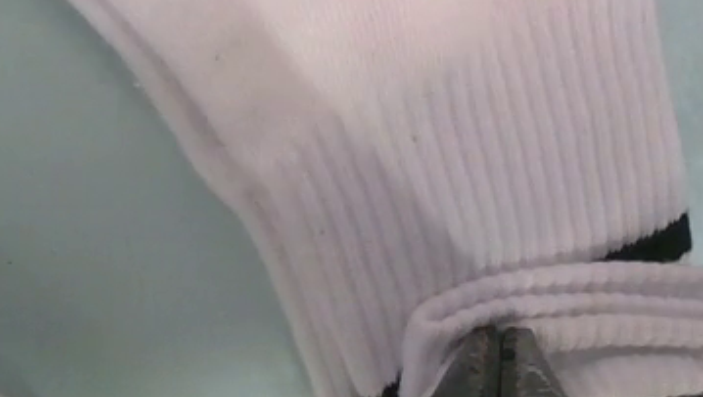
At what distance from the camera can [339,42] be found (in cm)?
12.4

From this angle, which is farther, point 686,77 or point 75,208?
point 686,77

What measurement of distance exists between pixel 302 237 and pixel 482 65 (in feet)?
0.126

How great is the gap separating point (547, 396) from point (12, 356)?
76 millimetres

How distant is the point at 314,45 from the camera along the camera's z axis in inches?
4.85

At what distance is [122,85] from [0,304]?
0.035 metres

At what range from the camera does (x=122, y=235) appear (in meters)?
0.128

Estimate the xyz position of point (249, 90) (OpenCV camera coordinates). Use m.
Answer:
(-0.013, -0.015, 0.123)

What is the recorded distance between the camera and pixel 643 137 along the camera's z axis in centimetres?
14.3

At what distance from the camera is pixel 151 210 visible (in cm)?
12.9

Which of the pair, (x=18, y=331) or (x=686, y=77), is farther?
(x=686, y=77)

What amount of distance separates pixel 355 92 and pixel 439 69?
1.4 centimetres

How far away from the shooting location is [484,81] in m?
0.131

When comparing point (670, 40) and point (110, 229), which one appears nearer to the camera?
point (110, 229)

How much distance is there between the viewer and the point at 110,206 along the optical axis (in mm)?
127

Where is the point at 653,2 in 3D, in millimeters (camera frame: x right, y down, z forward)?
(51, -33, 137)

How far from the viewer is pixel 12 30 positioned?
116 mm

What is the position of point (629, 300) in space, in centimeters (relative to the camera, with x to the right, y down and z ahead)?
(4.9, 1.8, 14.3)

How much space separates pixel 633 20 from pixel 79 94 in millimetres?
85

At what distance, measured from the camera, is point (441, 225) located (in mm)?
137

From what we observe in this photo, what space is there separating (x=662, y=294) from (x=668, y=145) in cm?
2.7
